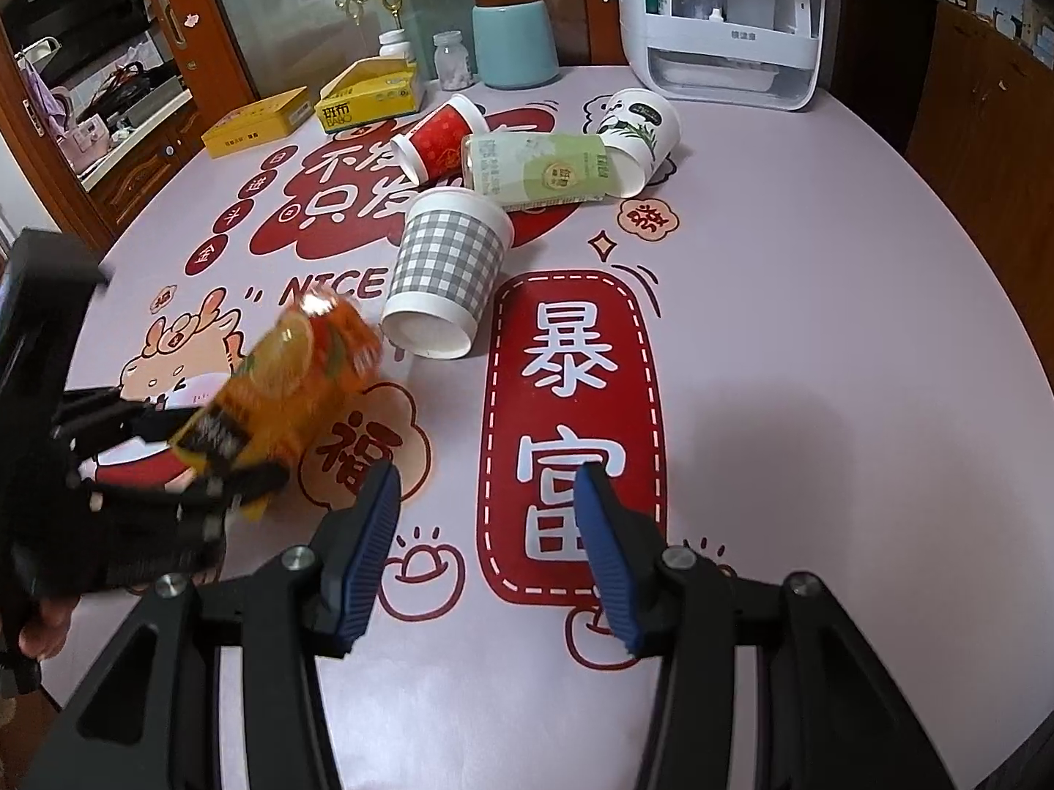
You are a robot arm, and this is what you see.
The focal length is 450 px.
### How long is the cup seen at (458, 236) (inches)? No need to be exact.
Somewhere around 4 inches.

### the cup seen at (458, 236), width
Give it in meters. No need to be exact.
Just about 0.06 meters.

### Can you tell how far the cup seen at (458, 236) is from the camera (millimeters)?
The camera is 245 millimeters from the cup seen at (458, 236).

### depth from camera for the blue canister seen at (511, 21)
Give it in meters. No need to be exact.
Estimated at 0.45 meters.

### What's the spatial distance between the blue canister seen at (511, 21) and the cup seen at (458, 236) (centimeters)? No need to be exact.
It's about 41 centimeters.

